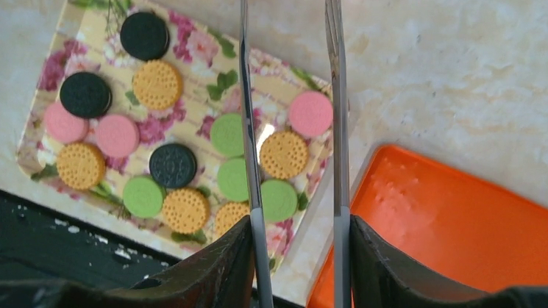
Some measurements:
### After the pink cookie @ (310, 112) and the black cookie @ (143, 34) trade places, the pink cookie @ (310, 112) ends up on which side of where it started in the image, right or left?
Left

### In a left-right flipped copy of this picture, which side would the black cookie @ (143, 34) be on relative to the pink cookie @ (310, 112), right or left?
Right

